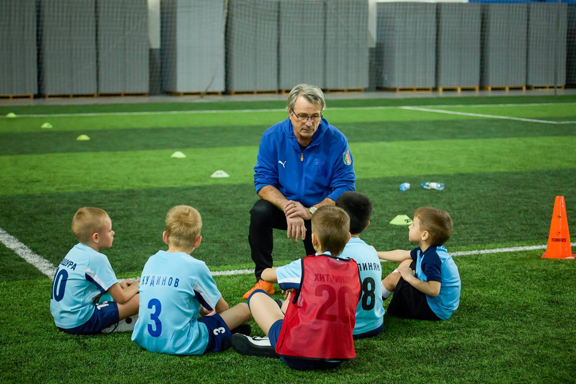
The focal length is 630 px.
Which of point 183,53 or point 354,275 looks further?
point 183,53

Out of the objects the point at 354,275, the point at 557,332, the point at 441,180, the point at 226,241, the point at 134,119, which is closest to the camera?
the point at 354,275

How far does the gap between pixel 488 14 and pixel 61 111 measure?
55.4ft

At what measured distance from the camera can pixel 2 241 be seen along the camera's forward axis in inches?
227

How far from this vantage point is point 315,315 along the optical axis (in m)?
3.07

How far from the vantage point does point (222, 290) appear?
457 centimetres

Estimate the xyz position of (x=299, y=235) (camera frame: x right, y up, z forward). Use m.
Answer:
(0.08, -0.30, 4.31)

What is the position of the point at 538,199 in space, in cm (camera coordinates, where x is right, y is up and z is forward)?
(294, -9, 740)

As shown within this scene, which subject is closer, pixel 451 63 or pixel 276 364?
pixel 276 364

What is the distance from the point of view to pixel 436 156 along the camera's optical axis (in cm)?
1074

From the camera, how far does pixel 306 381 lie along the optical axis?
3135 millimetres

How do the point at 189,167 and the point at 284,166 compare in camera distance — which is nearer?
the point at 284,166

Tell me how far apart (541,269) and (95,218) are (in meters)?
3.42

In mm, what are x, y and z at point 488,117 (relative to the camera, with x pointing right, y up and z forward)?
(5232, 1936, 16438)

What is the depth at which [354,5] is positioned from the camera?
80.4ft

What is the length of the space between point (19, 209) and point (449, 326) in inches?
201

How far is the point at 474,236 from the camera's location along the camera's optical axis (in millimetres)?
5941

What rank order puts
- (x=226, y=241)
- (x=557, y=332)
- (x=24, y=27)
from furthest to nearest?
(x=24, y=27), (x=226, y=241), (x=557, y=332)

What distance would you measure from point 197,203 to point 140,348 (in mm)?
3945

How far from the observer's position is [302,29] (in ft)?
79.0

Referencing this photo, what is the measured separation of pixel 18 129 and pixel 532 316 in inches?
499

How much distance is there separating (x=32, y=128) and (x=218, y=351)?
1217cm

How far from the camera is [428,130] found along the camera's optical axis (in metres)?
14.3
